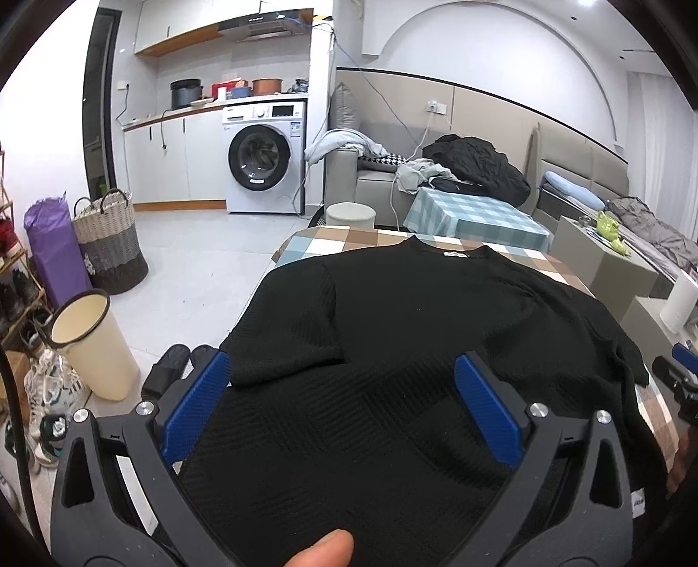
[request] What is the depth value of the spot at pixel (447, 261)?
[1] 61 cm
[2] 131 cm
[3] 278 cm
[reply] [1]
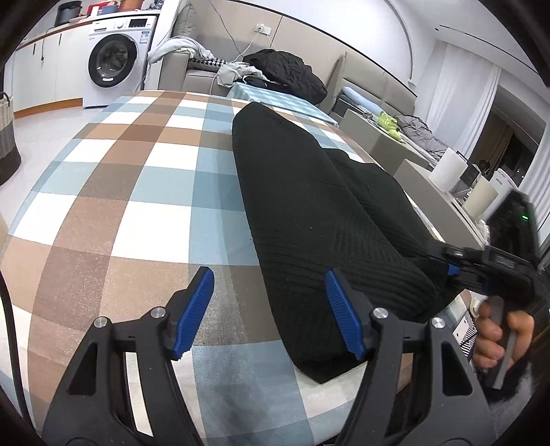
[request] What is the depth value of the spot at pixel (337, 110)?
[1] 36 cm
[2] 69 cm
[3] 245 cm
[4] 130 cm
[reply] [3]
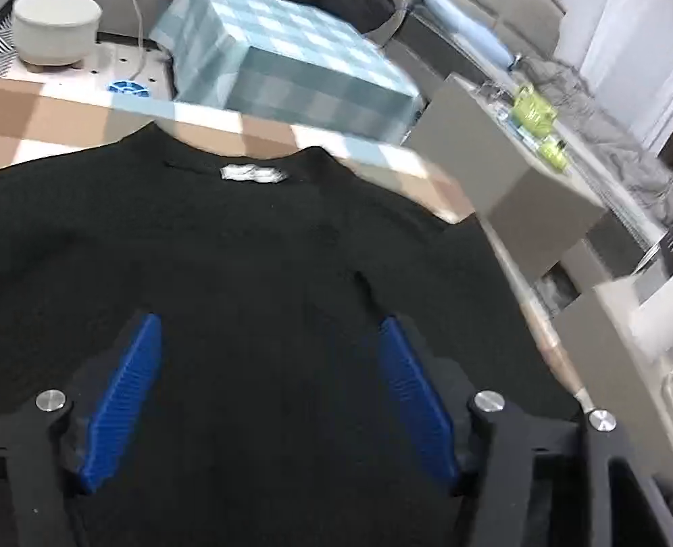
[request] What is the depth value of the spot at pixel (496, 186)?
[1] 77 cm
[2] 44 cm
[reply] [1]
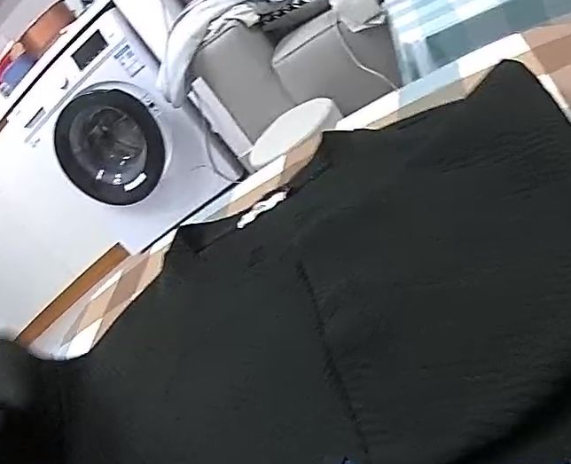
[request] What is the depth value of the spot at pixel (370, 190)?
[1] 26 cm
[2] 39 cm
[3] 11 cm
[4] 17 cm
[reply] [2]
